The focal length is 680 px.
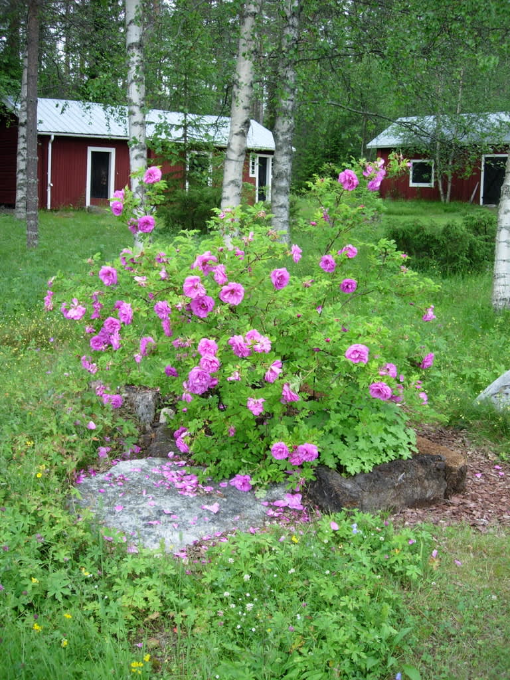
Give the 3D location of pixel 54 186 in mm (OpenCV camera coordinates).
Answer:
(-6928, -5279, 23594)

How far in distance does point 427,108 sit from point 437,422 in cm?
1307

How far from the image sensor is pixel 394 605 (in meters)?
3.23

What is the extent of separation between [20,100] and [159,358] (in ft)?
59.5

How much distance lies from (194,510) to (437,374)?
2132 mm

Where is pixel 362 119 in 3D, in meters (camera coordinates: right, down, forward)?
(5.46, -11.13, 34.59)

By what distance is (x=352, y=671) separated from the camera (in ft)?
9.39

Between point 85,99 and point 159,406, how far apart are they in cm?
1298

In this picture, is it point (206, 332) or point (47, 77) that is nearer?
point (206, 332)

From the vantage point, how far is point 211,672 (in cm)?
277

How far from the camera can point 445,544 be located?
12.5 feet

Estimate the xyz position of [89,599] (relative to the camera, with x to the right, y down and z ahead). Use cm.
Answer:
(-78, 123, 323)

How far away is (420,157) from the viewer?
2931 cm

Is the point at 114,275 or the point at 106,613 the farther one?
the point at 114,275

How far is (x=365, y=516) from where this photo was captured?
3781 millimetres

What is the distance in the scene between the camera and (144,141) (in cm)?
1011

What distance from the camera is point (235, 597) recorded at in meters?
3.23

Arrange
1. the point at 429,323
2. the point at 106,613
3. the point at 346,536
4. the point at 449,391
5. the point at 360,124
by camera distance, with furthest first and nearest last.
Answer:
1. the point at 360,124
2. the point at 429,323
3. the point at 449,391
4. the point at 346,536
5. the point at 106,613

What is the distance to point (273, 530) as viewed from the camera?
380cm

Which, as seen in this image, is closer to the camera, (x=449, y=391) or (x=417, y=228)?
(x=449, y=391)

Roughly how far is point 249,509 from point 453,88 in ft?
52.8

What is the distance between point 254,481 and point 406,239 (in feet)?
29.3

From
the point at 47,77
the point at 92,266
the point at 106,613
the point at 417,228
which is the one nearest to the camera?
the point at 106,613
